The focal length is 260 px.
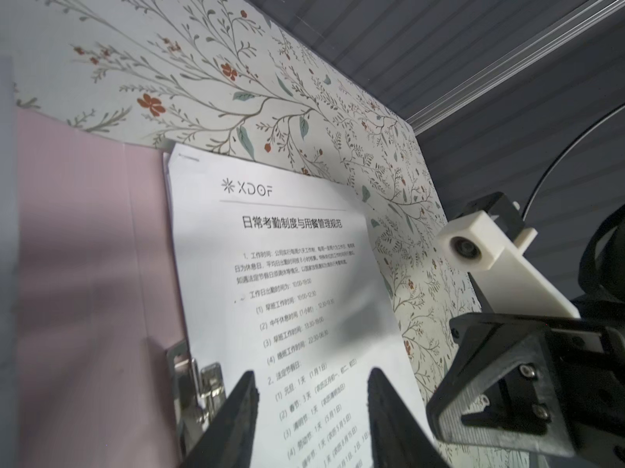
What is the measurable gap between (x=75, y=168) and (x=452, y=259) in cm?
22.9

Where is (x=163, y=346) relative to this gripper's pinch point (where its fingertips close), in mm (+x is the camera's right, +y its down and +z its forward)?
(-70, 0, 32)

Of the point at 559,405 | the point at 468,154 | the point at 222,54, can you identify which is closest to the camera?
the point at 559,405

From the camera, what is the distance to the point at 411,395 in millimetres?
268

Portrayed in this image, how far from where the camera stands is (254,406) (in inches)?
3.47

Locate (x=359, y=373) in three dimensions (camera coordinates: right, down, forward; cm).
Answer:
(4.0, 10.9, 22.0)

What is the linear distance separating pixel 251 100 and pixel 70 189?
6.36 inches

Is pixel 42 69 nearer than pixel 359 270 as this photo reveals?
Yes

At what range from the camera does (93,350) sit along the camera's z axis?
0.108 meters

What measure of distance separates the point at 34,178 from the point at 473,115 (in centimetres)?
80.8

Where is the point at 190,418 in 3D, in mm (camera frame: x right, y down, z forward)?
(-55, 79, 120)

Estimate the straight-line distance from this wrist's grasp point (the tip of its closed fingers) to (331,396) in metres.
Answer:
0.111

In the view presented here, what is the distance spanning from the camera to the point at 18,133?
11.3 centimetres

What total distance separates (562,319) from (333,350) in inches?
5.87

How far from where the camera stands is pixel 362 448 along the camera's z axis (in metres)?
0.191

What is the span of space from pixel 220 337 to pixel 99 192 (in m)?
0.091

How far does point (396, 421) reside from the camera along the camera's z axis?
69 mm

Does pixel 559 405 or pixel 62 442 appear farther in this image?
pixel 559 405

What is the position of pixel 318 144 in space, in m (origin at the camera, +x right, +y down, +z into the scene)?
(0.007, -0.096, 0.301)

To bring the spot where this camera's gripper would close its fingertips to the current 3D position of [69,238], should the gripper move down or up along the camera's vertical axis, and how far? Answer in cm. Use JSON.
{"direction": "up", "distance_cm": 4.9}

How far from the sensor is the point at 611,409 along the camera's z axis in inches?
5.53

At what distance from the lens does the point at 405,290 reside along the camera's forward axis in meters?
0.347

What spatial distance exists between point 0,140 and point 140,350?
10.0 cm

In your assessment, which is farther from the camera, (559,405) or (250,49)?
(250,49)

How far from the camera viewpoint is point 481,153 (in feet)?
2.165

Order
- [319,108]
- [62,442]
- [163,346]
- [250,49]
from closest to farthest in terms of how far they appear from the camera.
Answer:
[62,442] → [163,346] → [250,49] → [319,108]

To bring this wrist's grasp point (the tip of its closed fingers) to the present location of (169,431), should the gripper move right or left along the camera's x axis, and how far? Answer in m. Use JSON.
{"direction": "left", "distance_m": 0.062}
